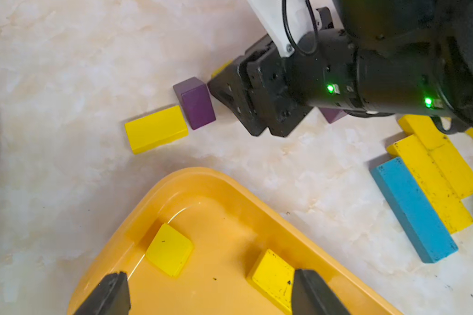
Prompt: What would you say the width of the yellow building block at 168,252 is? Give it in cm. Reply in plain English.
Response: The breadth of the yellow building block at 168,252 is about 3.2 cm.

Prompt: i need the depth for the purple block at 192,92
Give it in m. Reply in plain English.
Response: The purple block at 192,92 appears at a camera distance of 0.322 m.

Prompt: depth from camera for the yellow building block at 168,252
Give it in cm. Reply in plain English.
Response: The yellow building block at 168,252 appears at a camera distance of 25.5 cm.

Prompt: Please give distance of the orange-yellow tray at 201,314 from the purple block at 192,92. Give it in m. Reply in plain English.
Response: The purple block at 192,92 lies at a distance from the orange-yellow tray at 201,314 of about 0.192 m.

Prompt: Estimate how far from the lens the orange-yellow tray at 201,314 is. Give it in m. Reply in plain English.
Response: Looking through the camera, the orange-yellow tray at 201,314 is about 0.263 m away.

